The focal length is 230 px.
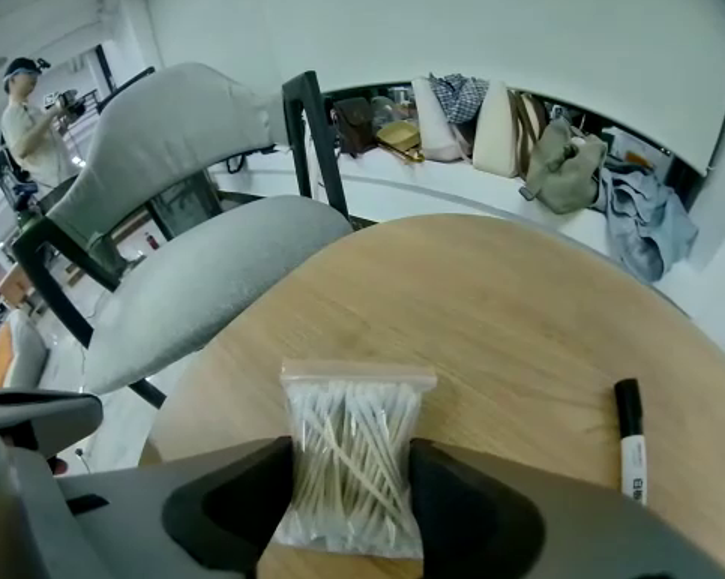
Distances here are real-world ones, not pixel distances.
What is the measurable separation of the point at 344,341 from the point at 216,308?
0.451 feet

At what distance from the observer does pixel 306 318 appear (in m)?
0.17

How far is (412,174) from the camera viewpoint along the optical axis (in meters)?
0.73

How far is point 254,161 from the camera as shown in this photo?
1.22 meters

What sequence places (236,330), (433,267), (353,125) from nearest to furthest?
(236,330) → (433,267) → (353,125)

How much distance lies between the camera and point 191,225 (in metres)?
1.18

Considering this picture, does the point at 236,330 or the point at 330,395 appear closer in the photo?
the point at 330,395

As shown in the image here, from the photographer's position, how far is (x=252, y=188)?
1.43m

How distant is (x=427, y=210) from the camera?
0.79 meters

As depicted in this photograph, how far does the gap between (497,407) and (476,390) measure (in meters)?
0.02

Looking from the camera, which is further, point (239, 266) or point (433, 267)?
point (239, 266)

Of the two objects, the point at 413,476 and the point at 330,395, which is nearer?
the point at 413,476

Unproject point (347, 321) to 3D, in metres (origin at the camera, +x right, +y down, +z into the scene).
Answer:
(-0.011, 0.023, 0.163)

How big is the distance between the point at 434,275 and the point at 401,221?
9.8 centimetres

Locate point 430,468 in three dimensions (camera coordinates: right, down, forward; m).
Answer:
(0.025, 0.062, 0.063)

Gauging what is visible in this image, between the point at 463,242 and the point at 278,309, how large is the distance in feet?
0.61

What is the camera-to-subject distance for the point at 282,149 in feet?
1.34

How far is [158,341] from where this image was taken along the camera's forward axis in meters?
0.17

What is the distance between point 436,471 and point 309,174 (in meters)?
0.50

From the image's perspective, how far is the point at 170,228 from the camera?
113.9 cm

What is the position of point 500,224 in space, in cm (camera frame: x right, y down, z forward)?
(16.1, -8.0, 24.8)

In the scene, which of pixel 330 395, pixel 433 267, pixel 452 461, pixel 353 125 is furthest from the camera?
pixel 353 125

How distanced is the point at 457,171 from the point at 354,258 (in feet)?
1.96
